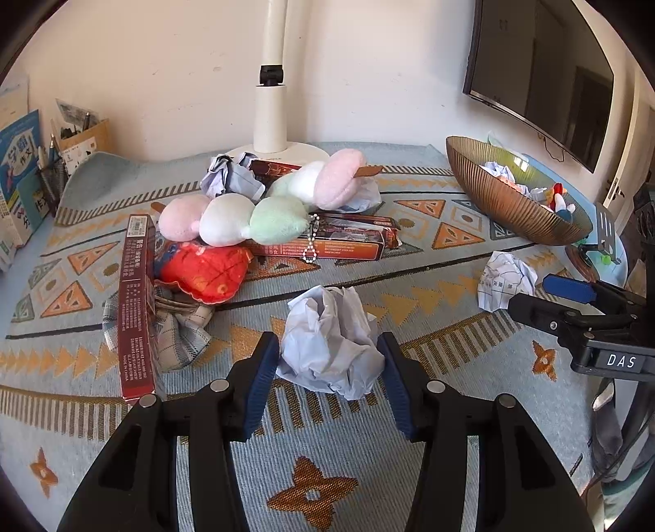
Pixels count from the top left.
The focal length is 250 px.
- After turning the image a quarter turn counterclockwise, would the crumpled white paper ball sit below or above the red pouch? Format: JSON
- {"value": "above"}
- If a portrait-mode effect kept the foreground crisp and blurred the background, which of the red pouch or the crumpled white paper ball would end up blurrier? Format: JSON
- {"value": "the red pouch"}
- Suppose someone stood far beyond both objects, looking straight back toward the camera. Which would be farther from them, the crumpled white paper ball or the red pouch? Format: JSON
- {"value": "the crumpled white paper ball"}
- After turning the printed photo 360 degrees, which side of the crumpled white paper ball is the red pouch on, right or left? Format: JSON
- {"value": "left"}
